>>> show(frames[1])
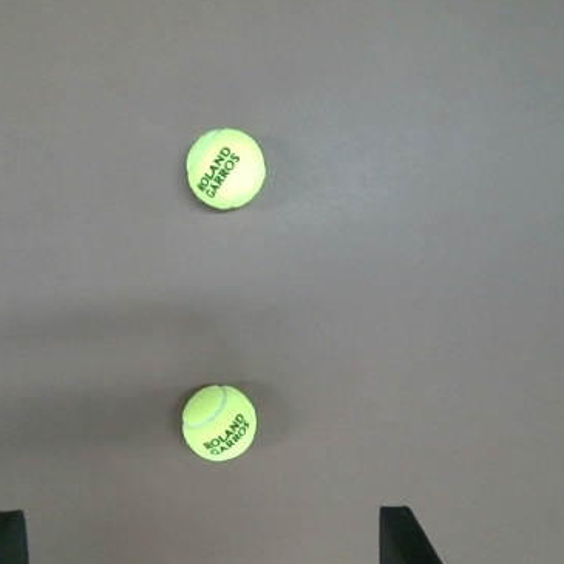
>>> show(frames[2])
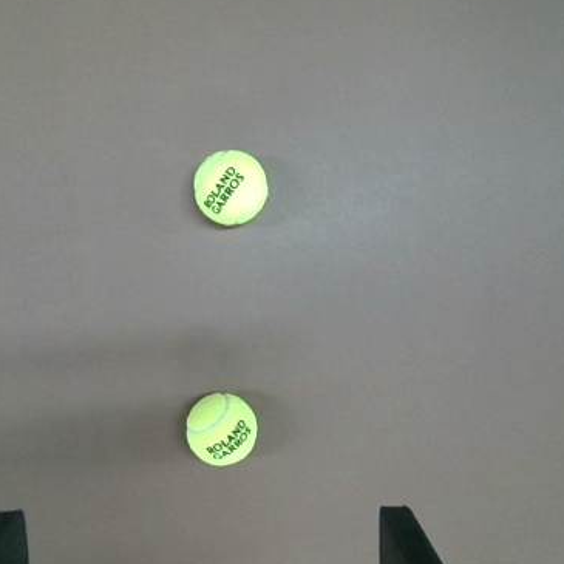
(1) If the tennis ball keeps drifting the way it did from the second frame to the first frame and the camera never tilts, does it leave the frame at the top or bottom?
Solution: bottom
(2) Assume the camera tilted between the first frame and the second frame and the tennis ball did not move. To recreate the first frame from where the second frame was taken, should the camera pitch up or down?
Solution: up
